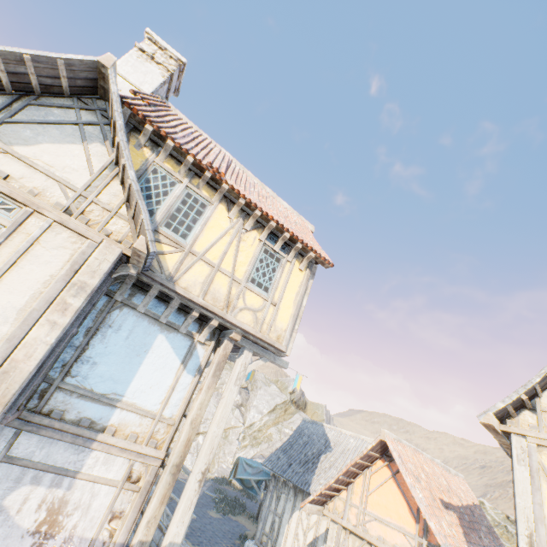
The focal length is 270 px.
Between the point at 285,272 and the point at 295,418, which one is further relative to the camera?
the point at 295,418

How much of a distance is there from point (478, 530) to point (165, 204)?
15465mm

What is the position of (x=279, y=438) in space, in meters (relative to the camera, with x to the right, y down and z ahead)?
(0.80, 20.65, 34.16)

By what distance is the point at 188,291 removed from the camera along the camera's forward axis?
6.11 m

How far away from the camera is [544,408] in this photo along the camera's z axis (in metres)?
6.36

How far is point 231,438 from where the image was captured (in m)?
33.5

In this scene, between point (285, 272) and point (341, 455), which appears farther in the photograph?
point (341, 455)

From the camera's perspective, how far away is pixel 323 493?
9359 mm

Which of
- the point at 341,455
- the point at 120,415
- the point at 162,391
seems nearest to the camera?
the point at 120,415

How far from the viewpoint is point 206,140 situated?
30.8ft

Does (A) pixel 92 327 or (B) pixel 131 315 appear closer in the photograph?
(A) pixel 92 327

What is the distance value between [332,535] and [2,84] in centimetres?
1472

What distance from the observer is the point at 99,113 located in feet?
18.6

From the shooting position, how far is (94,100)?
5688 mm

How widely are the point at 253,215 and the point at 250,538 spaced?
17.3 meters

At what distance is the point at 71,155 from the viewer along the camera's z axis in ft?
17.1

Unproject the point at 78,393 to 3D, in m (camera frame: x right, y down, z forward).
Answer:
(-3.62, 2.23, 5.07)

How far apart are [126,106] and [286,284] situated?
18.2ft

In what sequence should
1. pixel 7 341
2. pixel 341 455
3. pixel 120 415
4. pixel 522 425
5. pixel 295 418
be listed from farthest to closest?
pixel 295 418 → pixel 341 455 → pixel 522 425 → pixel 120 415 → pixel 7 341

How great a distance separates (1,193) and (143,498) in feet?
19.6

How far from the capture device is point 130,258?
506 cm

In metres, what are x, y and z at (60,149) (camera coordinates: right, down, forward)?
(-4.01, -2.34, 5.15)

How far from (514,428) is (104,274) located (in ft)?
31.3
